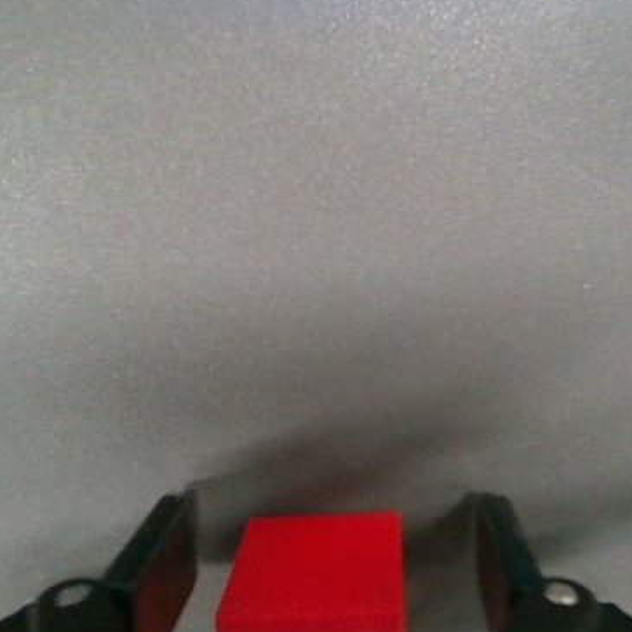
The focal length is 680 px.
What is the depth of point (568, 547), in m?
0.157
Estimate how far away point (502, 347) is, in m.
0.147
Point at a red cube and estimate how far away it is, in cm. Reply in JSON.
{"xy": [312, 615], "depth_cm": 12.1}
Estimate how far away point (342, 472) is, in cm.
15.4
